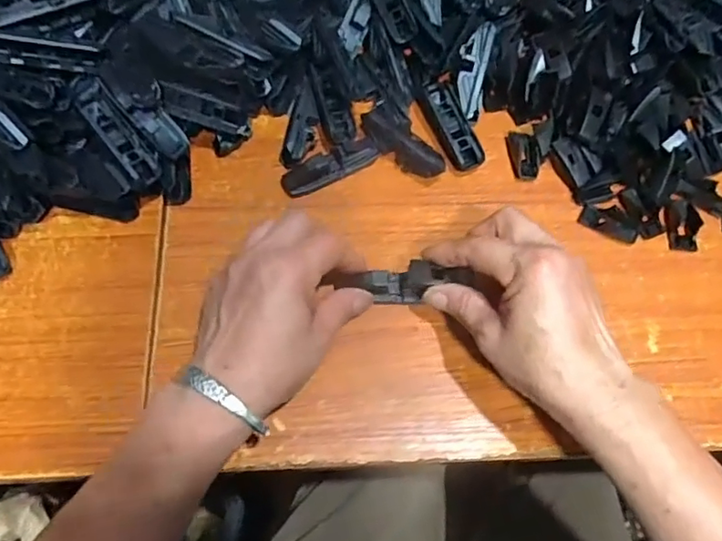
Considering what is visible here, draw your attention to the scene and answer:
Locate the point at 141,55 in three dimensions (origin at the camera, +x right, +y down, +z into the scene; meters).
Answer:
(-0.151, -0.149, 0.388)

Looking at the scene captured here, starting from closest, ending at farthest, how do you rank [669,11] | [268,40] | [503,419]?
[503,419] < [268,40] < [669,11]

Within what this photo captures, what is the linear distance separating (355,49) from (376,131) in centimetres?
7.8

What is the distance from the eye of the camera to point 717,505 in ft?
0.866

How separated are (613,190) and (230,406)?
0.319 m

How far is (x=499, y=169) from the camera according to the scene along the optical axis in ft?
1.419

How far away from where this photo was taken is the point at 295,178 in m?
0.414

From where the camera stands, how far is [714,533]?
0.260 meters

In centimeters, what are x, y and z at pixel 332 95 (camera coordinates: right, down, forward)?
(-2.2, -13.5, 43.1)

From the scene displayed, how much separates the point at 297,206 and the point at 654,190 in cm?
26.5

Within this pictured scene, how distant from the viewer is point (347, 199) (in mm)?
421

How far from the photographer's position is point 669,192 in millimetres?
419

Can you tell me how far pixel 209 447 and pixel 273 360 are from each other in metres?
0.055

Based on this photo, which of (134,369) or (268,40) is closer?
(134,369)

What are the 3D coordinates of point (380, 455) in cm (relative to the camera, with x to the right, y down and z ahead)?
(1.2, 11.5, 34.8)

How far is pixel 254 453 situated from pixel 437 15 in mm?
351

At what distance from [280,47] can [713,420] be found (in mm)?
387

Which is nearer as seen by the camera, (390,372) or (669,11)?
(390,372)

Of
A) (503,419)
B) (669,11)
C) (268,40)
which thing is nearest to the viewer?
(503,419)

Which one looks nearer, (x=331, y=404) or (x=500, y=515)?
(x=331, y=404)

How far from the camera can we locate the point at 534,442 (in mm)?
351

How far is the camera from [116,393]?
0.359 m

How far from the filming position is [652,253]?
16.07 inches
